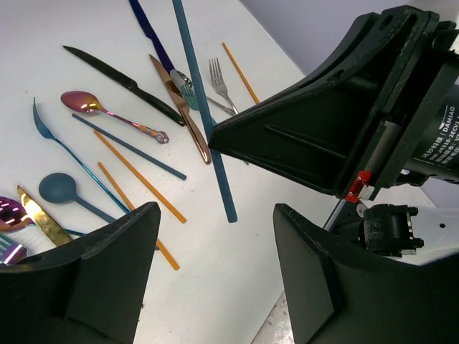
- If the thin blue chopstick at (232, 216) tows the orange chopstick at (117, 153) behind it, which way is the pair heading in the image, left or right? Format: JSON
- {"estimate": "right"}
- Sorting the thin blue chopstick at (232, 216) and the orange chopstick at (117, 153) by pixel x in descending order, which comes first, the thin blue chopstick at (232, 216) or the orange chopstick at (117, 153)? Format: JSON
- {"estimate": "the thin blue chopstick"}
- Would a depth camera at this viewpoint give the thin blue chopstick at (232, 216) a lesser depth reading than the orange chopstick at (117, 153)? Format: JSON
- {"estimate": "yes"}
